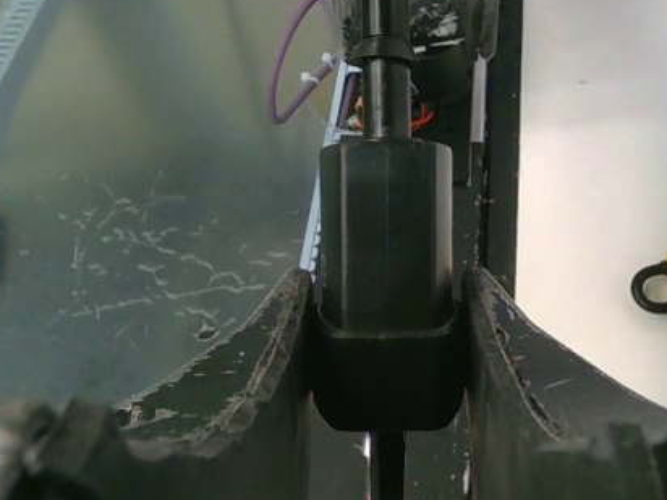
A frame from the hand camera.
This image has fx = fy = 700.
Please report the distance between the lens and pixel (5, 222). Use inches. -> 23.3in
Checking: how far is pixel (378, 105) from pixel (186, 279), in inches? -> 16.6in
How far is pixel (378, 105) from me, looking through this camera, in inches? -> 4.8in
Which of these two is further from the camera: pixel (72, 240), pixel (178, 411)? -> Pixel (72, 240)
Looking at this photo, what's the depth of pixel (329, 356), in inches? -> 4.5in
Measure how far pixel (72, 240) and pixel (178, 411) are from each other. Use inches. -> 20.7in
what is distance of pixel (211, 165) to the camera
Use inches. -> 22.8in
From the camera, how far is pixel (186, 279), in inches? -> 20.7in
